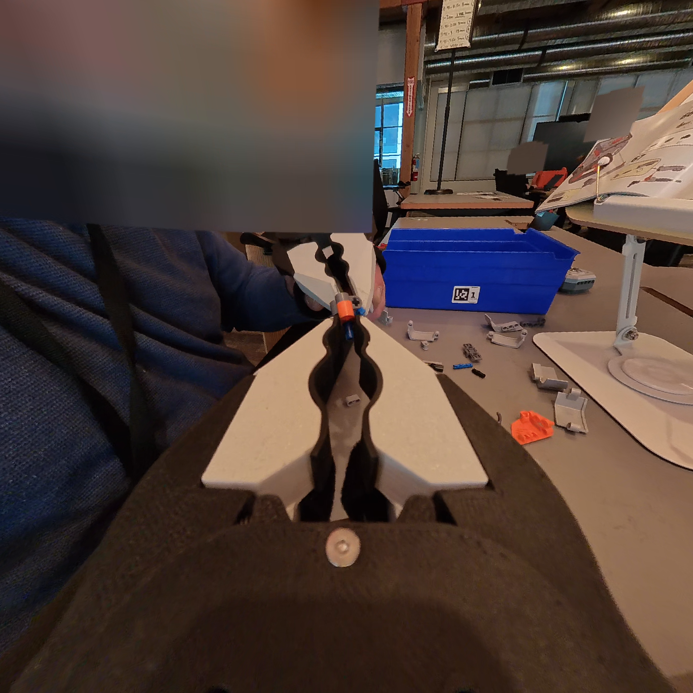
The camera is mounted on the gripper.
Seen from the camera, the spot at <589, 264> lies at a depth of 0.727 m.
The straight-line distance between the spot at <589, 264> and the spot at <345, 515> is 0.864 m.
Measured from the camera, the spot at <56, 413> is 0.166 m away.
